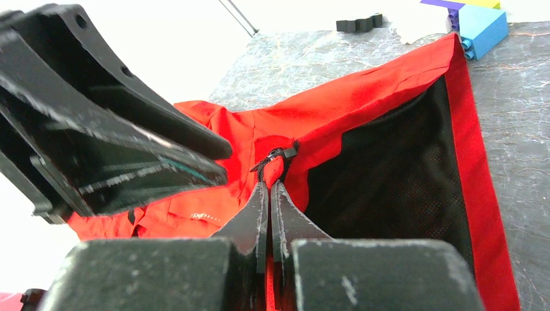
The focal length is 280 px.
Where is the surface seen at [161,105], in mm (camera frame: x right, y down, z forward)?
(-68, -31, 170)

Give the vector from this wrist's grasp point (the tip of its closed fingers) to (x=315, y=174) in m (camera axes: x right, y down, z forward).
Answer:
(0.053, 0.006, 0.197)

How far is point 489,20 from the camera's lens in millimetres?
286

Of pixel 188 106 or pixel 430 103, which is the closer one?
pixel 430 103

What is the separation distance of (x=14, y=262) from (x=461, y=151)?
3.221ft

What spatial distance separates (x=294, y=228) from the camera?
8.5 cm

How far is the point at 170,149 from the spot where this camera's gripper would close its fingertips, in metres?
0.059

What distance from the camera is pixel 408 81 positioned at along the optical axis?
0.899ft

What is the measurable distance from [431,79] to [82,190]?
0.285 m

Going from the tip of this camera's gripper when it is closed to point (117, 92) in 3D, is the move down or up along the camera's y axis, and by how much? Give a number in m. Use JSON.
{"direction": "up", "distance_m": 0.053}

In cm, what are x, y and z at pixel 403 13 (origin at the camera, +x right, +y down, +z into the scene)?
(19.5, -21.5, 41.7)

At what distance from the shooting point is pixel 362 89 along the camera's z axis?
32.0 cm

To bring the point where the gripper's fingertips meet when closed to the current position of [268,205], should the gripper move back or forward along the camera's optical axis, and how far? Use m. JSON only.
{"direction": "back", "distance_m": 0.039}

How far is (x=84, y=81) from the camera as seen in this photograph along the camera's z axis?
15.8 cm

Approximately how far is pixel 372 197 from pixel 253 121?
264mm

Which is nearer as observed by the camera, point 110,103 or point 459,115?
point 110,103

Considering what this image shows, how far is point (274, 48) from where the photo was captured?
0.642 metres

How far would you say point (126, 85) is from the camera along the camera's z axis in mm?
159

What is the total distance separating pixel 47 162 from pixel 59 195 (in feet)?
0.096

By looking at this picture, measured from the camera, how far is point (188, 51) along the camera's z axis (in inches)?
29.89

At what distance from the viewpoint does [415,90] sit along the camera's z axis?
265 millimetres

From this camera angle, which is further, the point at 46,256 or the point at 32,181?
the point at 46,256

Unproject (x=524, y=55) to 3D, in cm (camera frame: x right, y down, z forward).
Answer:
(25.0, -10.1, 27.7)

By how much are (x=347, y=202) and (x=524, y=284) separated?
156 millimetres

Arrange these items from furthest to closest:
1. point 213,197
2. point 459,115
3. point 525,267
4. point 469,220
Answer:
point 213,197 > point 459,115 > point 469,220 > point 525,267

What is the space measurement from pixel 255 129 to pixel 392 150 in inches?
9.50

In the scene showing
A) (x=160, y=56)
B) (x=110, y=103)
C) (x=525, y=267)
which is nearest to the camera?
(x=110, y=103)
